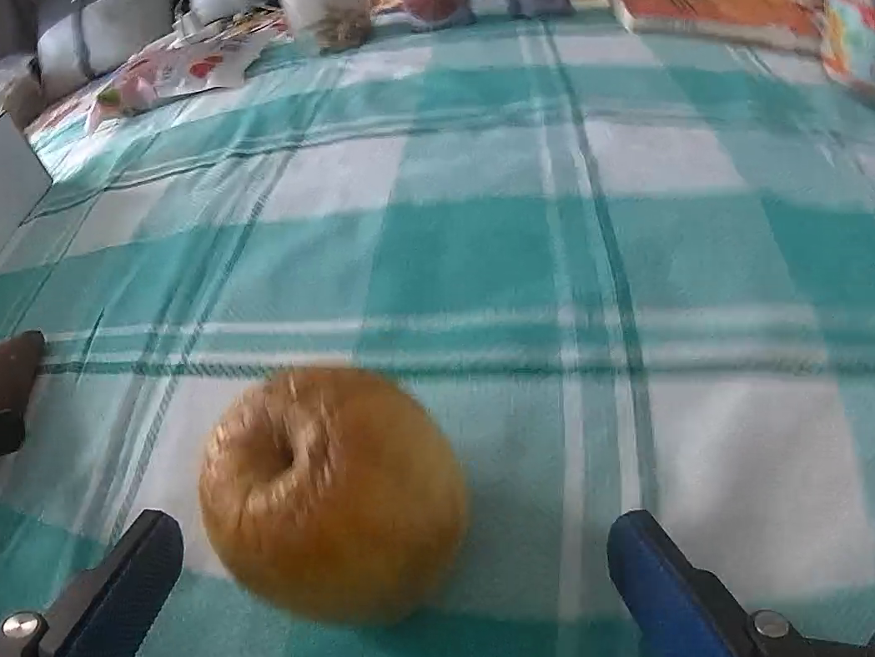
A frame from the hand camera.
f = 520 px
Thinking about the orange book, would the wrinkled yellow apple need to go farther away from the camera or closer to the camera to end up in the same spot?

farther

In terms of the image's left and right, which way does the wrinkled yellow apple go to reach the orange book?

right

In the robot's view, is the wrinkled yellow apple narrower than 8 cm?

Yes.

